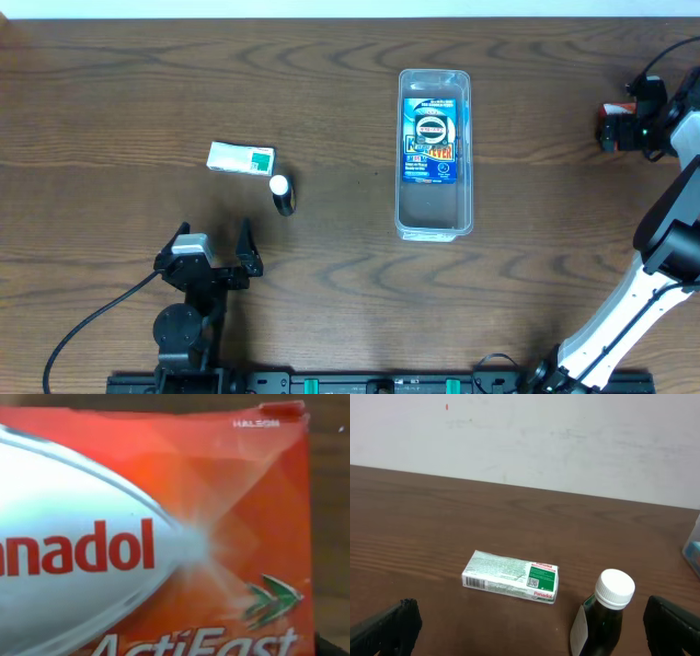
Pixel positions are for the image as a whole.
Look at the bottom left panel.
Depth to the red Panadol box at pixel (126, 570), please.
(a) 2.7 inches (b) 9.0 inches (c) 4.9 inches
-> (a) 2.7 inches
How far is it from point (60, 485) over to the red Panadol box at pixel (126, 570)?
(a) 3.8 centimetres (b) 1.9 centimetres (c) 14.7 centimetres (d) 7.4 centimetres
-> (b) 1.9 centimetres
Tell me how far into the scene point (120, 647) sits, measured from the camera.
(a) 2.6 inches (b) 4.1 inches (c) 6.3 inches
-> (a) 2.6 inches
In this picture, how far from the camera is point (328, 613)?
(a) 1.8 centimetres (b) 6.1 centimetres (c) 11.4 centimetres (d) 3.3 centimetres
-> (c) 11.4 centimetres
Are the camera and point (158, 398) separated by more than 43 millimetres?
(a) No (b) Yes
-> (b) Yes
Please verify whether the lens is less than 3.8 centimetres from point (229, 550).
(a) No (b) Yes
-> (a) No
